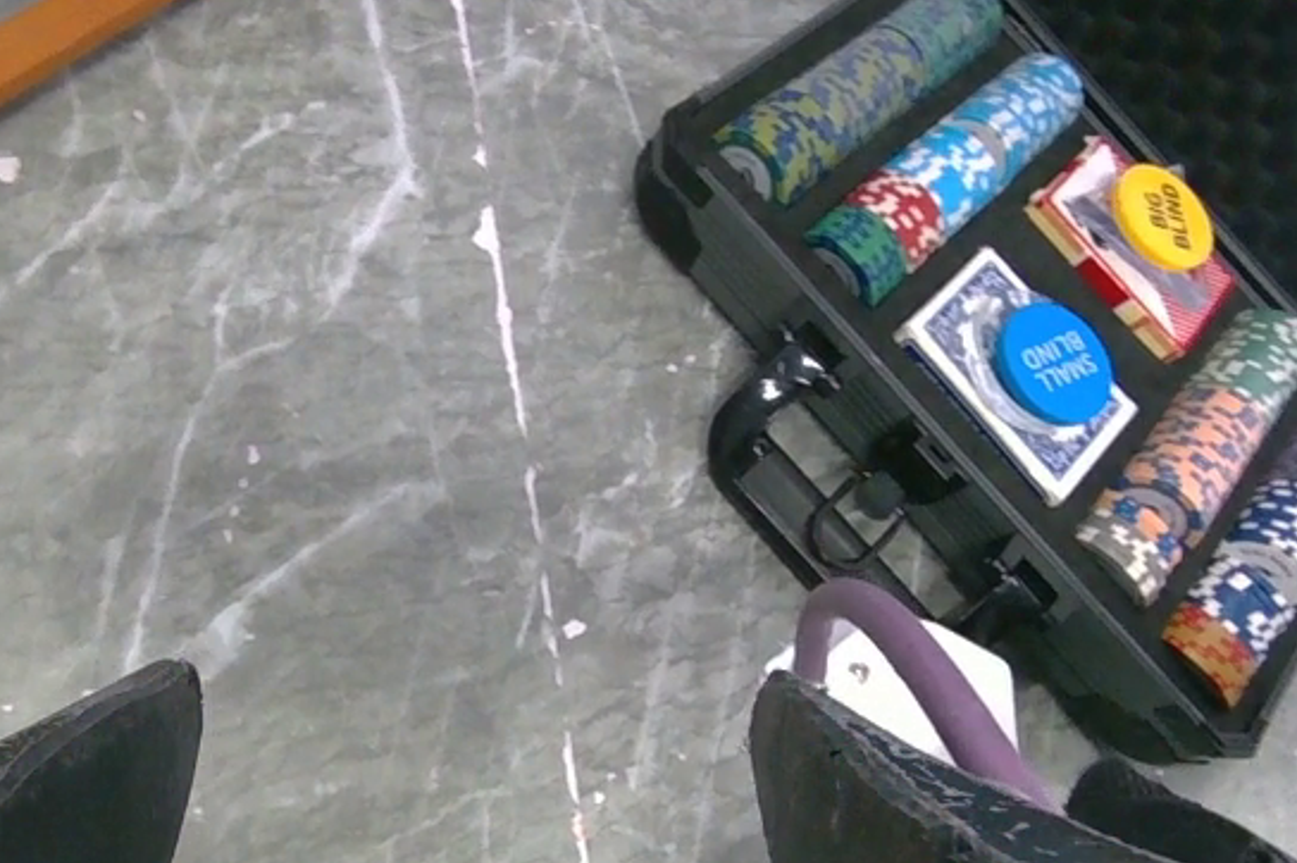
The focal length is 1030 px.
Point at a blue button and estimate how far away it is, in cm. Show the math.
Position in the image: (1052, 351)
Edge pixels: (1008, 319), (1101, 412)
Size in the image = √((1101 − 1008)² + (412 − 319)²) = 132 px
Actual size ≈ 4.9 cm
Depth = focal length × actual size / size in the image = 1030 × 4.9 / 132 = 38.2 cm
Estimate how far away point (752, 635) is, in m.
0.397
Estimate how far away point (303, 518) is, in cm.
35.5
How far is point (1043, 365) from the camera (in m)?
0.382
